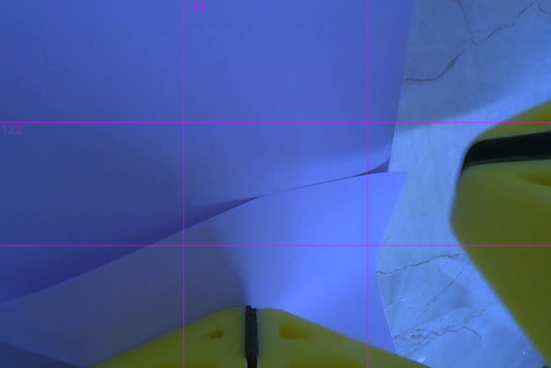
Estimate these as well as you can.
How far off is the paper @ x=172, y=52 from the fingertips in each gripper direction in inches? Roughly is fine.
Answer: 0 inches left, then 2 inches up, then 0 inches back
